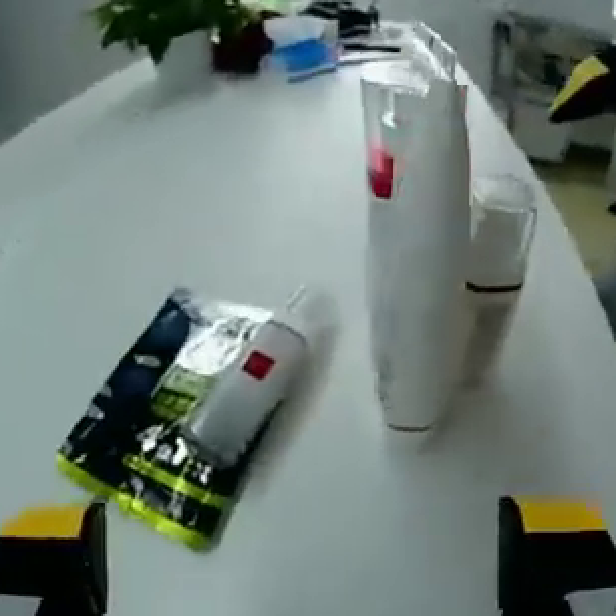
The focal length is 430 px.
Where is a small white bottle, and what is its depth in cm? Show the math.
Location: (254, 385)
Edges: (237, 358), (284, 396)
Size in pixels = sqrt((284 - 237)^2 + (396 - 358)^2) = 60 px
True size: about 3.2 cm
Distance = focal length * true size / size in pixels = 430 * 3.2 / 60 = 22.9 cm
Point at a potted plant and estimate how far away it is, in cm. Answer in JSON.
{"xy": [182, 3], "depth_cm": 64.7}
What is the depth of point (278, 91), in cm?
68.5
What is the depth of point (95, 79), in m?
2.100
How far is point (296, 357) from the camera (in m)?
0.235
